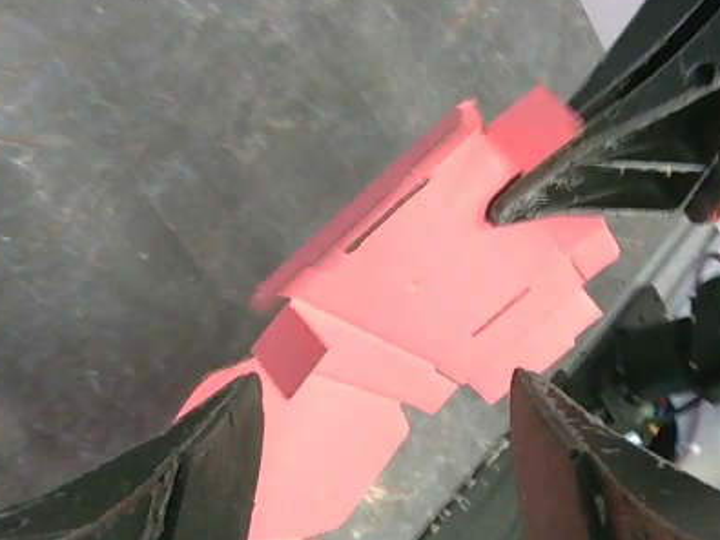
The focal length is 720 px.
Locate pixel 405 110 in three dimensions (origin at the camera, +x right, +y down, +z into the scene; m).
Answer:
(0.033, -0.114, 0.518)

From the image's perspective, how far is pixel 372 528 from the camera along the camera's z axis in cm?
39.9

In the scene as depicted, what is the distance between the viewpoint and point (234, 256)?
39.3 cm

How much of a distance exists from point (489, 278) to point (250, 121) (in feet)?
0.663

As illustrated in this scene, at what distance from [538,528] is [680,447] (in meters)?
0.584

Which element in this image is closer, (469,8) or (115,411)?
(115,411)

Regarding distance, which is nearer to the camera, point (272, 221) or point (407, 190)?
point (407, 190)

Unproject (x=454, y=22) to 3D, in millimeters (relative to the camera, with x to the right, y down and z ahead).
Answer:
(78, -202, 588)

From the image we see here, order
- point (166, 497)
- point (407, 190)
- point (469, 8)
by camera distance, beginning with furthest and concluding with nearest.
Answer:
point (469, 8) > point (407, 190) > point (166, 497)

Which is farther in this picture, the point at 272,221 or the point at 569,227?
the point at 272,221

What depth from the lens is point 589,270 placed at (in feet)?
1.077

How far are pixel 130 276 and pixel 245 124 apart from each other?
121mm

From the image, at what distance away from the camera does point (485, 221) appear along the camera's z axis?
0.255 m

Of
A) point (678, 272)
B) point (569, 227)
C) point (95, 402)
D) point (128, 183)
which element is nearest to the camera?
point (569, 227)

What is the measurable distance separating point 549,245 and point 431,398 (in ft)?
0.307

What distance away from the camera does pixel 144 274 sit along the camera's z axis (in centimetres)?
35.8

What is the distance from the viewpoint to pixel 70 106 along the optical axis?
1.175ft

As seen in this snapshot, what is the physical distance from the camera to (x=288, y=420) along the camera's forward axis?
0.270 meters

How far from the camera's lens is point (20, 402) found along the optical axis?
306mm

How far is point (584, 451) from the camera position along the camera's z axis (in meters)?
0.098

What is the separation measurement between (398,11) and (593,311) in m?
0.299

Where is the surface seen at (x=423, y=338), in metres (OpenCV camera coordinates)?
(0.026, 0.028, 0.292)

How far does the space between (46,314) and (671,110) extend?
0.879 feet
